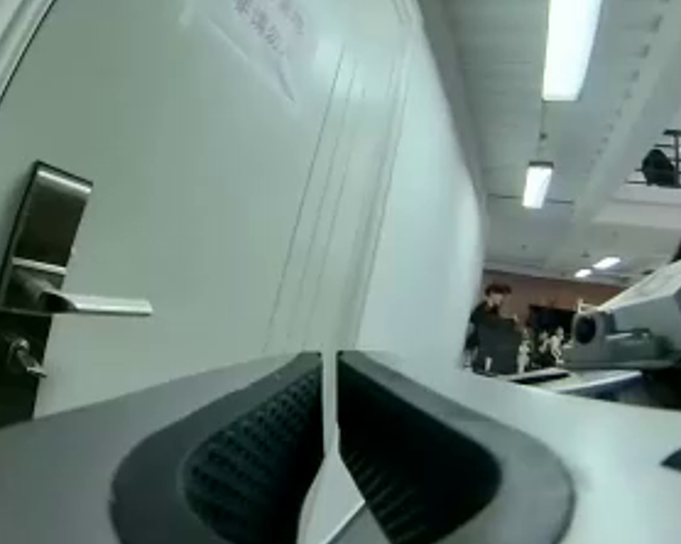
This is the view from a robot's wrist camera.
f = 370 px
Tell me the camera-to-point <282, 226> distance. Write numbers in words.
Seventy-four centimetres

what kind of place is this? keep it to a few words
an indoor workspace or lab

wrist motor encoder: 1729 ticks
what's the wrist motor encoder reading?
the wrist motor encoder reads 1729 ticks.

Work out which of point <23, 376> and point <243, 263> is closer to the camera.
Point <23, 376>

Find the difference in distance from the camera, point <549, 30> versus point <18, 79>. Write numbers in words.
Ninety-two centimetres

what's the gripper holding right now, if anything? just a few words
nothing, it's empty

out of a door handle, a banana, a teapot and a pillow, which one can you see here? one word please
handle

